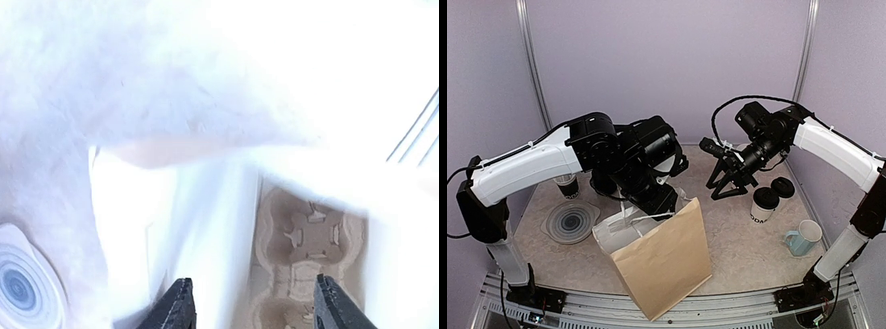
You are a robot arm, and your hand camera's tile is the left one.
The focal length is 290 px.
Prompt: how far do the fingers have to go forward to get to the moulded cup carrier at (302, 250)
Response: 6.9in

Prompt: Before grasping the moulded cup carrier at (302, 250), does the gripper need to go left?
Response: no

